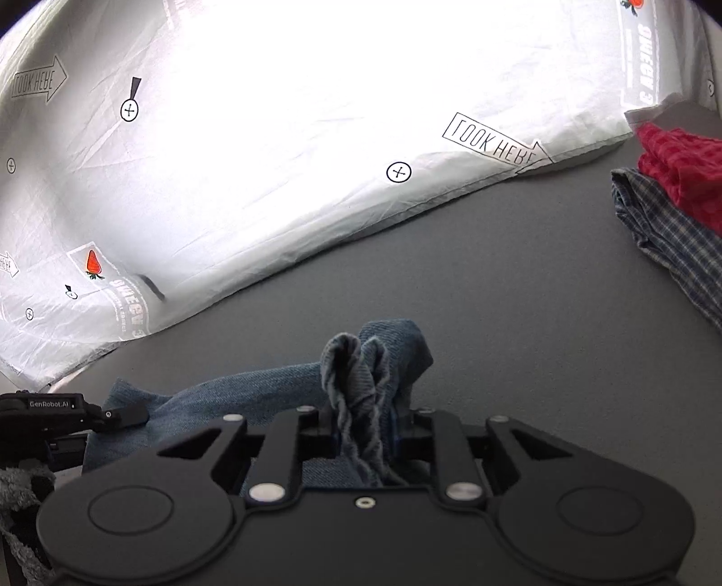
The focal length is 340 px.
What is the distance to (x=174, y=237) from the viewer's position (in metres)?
0.39

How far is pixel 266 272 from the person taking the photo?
1.399 feet

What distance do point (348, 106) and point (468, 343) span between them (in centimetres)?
26.8

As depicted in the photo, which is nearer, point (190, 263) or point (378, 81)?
point (378, 81)

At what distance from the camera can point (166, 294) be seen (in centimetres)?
46.3

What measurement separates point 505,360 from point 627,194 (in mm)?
179

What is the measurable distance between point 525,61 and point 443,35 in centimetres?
10.0

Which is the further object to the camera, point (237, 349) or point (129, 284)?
point (129, 284)

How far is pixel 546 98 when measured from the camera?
0.30 meters

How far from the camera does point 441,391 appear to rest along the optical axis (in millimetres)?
217

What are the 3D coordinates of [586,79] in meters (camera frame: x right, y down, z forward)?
(0.269, -0.288, 0.272)

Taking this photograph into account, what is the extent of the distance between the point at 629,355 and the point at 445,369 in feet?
0.43

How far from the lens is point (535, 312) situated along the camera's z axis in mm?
226

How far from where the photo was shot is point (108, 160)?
289 millimetres

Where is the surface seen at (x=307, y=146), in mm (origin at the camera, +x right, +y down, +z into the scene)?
(-67, -184, 337)

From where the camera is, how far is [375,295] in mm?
314

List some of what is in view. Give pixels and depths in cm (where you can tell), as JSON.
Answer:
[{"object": "white printed sheet", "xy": [316, 135], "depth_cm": 32.9}, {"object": "blue plaid shirt", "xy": [668, 235]}, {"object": "denim garment", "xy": [379, 356]}, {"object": "folded red checked shirt", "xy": [676, 167]}]

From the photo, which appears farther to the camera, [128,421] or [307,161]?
[307,161]
